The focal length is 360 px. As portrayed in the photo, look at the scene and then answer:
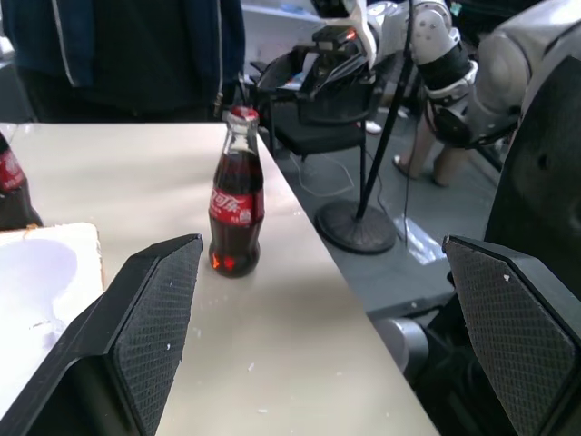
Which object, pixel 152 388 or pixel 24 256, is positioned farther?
pixel 24 256

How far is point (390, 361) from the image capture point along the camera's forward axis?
1.108ft

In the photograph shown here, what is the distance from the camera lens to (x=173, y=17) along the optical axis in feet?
2.511

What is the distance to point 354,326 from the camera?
0.364 m

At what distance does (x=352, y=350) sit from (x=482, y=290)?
0.282m

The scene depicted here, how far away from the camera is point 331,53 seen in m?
0.354

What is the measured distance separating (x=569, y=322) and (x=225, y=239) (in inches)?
12.71

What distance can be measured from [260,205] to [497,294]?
28.9 cm

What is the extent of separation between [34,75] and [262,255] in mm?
707

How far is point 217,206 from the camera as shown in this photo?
349 mm

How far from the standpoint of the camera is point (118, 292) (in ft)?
0.219

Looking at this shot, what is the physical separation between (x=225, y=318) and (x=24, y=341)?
16.6 centimetres

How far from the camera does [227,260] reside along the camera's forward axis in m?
0.377

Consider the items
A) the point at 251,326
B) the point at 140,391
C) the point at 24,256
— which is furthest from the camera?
the point at 251,326

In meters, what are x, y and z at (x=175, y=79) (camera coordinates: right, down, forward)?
(-0.257, -0.318, 0.816)

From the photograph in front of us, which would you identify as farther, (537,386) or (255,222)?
(255,222)

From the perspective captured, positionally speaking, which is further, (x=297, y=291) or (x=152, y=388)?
(x=297, y=291)

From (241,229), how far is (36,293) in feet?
0.572

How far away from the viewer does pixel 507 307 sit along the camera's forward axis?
0.073 meters

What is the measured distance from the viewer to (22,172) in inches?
13.87

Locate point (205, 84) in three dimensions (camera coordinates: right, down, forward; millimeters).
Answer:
(-194, -316, 840)

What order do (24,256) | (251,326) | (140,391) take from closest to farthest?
(140,391), (24,256), (251,326)

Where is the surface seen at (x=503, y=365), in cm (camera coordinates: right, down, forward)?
(4.6, 3.1, 7.5)
